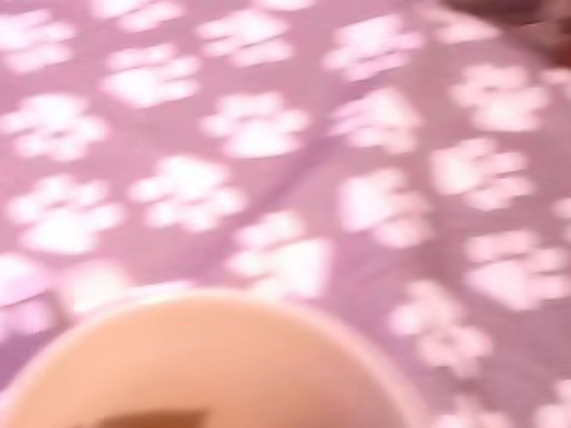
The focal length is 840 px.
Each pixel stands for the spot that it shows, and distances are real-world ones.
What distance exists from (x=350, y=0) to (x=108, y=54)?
3.94 inches

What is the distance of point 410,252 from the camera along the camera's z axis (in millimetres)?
268

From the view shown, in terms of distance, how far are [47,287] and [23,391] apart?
10.8cm

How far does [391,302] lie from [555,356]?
55 mm

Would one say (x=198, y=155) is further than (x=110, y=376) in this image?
Yes

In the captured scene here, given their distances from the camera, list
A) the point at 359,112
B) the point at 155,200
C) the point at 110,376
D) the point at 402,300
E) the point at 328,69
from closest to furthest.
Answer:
1. the point at 110,376
2. the point at 402,300
3. the point at 155,200
4. the point at 359,112
5. the point at 328,69

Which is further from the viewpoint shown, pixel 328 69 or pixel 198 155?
pixel 328 69

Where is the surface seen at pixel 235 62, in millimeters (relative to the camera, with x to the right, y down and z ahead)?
(-19, -57, 327)

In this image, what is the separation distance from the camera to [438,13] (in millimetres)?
352

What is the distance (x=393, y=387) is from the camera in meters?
0.159

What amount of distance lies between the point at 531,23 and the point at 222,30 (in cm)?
22.5

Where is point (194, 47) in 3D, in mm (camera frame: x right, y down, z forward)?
(-35, -63, 328)

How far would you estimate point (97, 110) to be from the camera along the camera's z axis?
0.301 metres

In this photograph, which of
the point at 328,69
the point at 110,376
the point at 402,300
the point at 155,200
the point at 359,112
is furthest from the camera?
the point at 328,69

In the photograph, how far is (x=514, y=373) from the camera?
25.7 cm

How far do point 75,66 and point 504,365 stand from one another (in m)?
0.185

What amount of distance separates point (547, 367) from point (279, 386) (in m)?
0.116

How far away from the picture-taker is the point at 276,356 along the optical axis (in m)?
0.173

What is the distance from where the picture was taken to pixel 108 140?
29.3 cm

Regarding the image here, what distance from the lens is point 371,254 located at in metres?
0.267

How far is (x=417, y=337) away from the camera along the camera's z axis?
0.248 m

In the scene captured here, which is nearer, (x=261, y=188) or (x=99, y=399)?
(x=99, y=399)

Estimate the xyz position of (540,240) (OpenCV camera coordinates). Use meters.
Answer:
(0.086, 0.010, 0.292)
